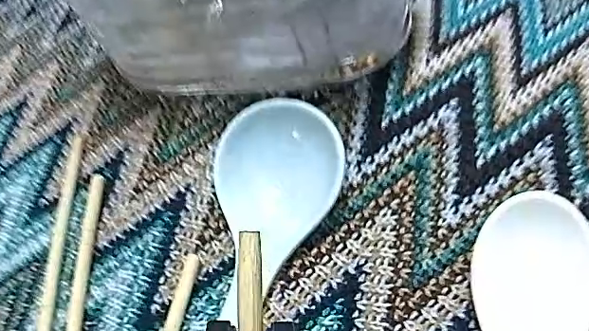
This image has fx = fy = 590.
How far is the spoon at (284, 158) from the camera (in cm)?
21.5
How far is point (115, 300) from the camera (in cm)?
22.4
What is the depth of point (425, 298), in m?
0.19
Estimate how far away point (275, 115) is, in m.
0.22
